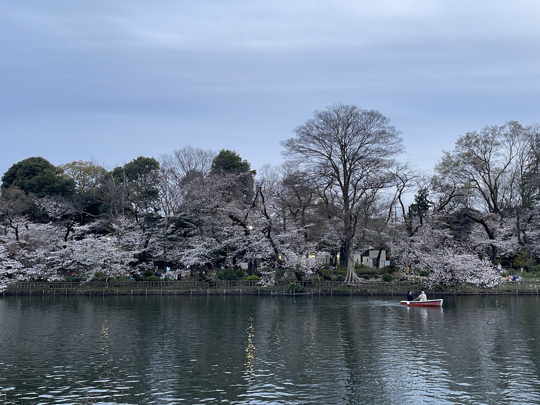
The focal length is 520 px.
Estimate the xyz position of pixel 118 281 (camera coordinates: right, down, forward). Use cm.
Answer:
(-1641, 860, 5716)

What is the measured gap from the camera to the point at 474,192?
65.7 metres

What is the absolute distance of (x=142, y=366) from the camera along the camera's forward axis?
21.6 meters

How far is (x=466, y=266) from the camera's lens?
161ft

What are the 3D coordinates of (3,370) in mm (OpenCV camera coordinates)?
(-10542, 6648, 21094)

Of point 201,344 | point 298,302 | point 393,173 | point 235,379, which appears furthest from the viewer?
point 393,173

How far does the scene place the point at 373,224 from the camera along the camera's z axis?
54951 mm

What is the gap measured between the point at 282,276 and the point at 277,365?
3411cm

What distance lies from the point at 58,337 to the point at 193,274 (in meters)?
32.9

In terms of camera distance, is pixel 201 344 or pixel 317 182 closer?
pixel 201 344

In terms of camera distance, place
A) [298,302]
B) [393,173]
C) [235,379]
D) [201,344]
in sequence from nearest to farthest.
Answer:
1. [235,379]
2. [201,344]
3. [298,302]
4. [393,173]

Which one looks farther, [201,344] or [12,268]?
[12,268]

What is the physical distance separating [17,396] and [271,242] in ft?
128

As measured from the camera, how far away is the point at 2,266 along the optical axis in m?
56.3

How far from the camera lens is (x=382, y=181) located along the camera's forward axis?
174ft

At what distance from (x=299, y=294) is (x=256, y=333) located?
2371 centimetres

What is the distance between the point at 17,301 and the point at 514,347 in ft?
144

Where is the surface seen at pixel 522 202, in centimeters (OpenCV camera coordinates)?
(3320, -2, 6608)

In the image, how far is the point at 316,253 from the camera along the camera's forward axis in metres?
56.1

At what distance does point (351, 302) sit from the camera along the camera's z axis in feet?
149

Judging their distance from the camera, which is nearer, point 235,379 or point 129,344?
point 235,379

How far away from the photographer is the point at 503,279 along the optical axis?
50703mm

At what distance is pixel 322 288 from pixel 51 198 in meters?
37.6
